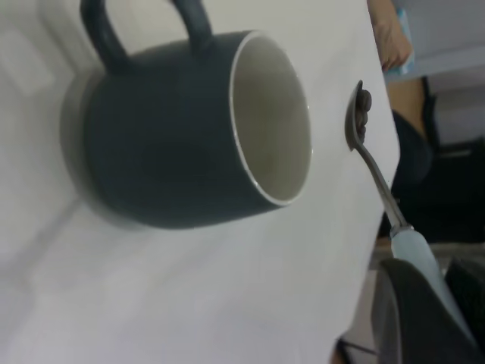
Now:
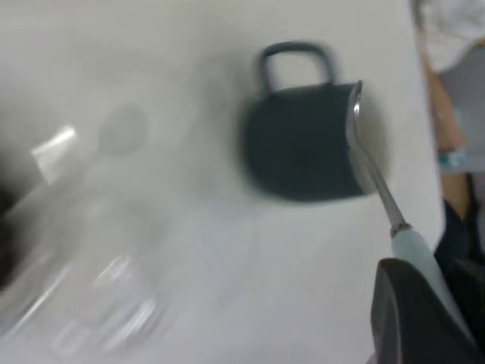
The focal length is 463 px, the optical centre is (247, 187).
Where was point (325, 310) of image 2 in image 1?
[262, 316]
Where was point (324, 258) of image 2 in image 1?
[252, 254]
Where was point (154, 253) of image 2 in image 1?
out of view
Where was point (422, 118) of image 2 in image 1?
[360, 38]
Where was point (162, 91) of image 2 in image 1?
out of view
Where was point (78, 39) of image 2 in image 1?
out of view
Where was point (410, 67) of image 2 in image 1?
out of view
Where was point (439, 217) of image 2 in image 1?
[391, 147]
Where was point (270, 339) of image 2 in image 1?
out of view
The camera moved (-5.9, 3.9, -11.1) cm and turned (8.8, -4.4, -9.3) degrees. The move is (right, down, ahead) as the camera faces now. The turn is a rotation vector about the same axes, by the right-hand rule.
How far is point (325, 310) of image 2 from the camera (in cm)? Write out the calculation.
In image 1: (262, 316)
Lens distortion: small
Corrected for the turn = (262, 316) rotated by (-8.8, 4.4, 9.3) degrees = (271, 401)
Disparity in y = 401 - 310 = 91 px
Pixels from centre = 401 - 187 = 214 px
Depth = (focal length · move down - pixels from centre · move ahead) / disparity = (463 · 3.9 - 214 · (-11.1)) / 91 = (1805.7 - (-2375.4)) / 91 = 4181.1 / 91 = 45.9 cm
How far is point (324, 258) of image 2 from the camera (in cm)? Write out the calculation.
In image 1: (252, 254)
Lens distortion: small
Corrected for the turn = (252, 254) rotated by (-8.8, 4.4, 9.3) degrees = (271, 332)
Disparity in y = 332 - 258 = 74 px
Pixels from centre = 332 - 187 = 145 px
Depth = (focal length · move down - pixels from centre · move ahead) / disparity = (463 · 3.9 - 145 · (-11.1)) / 74 = (1805.7 - (-1609.5)) / 74 = 3415.2 / 74 = 46.2 cm
